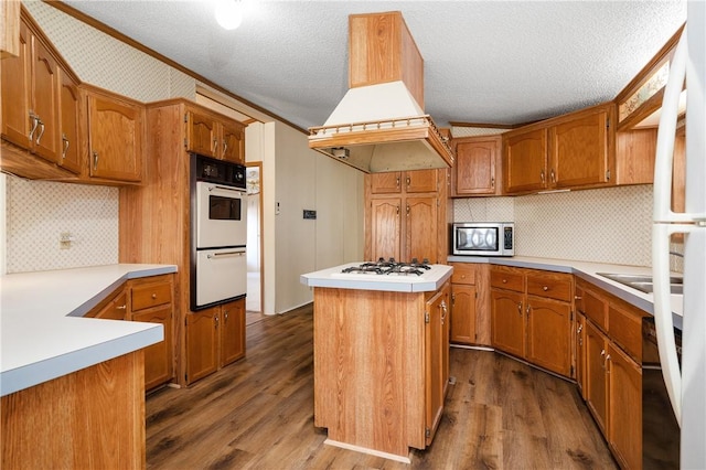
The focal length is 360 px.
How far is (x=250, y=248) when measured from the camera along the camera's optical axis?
9.71 meters

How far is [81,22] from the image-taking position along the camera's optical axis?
8.26 feet

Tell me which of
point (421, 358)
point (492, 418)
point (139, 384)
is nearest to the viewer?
point (139, 384)

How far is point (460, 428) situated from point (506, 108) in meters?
3.01

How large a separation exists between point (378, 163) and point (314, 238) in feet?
9.49

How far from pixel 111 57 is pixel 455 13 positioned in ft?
8.16

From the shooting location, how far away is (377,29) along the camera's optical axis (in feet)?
7.41

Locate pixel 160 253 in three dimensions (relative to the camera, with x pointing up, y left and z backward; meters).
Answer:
(-0.14, 1.46, -2.75)

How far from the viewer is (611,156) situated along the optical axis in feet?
9.18

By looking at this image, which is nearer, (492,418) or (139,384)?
(139,384)

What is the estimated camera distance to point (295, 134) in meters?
5.22

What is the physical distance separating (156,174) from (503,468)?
9.60 feet

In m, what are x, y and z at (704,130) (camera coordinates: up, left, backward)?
(0.21, -0.70, -0.72)

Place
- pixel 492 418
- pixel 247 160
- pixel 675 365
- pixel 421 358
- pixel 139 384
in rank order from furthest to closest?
1. pixel 247 160
2. pixel 492 418
3. pixel 421 358
4. pixel 139 384
5. pixel 675 365

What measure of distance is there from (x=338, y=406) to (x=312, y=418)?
362 mm

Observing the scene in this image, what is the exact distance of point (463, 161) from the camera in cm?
388

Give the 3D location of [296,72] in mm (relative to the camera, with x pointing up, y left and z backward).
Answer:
(1450, 506, -3225)

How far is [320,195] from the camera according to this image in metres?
5.92

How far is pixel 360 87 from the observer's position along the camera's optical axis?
225 centimetres

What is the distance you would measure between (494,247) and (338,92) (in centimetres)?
222

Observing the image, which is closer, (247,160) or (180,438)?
(180,438)

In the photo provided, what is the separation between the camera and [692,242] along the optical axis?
76 centimetres

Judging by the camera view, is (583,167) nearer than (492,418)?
No
